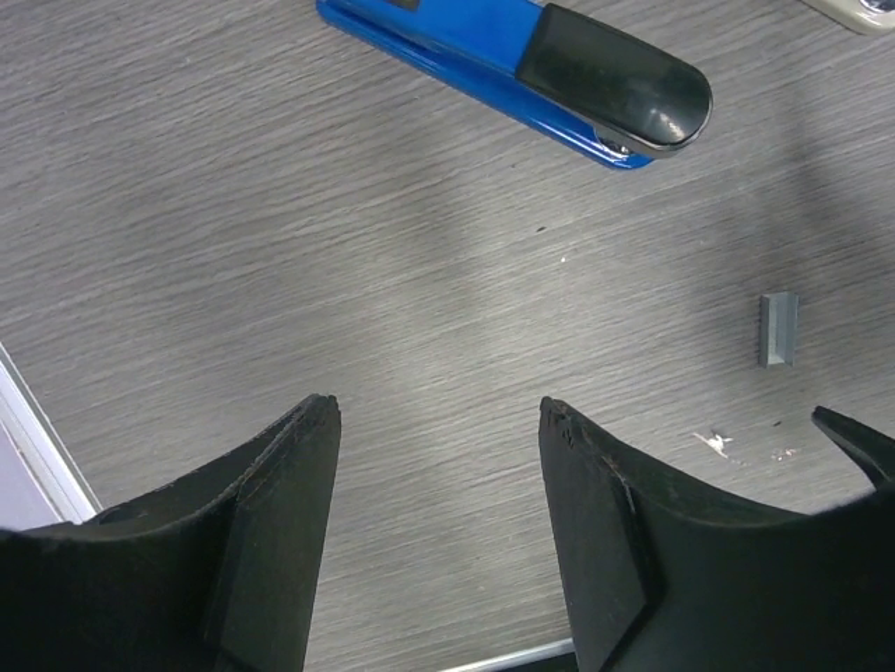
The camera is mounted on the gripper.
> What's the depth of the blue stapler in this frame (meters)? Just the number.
0.178
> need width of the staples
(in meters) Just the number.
0.018
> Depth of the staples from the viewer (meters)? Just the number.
0.255
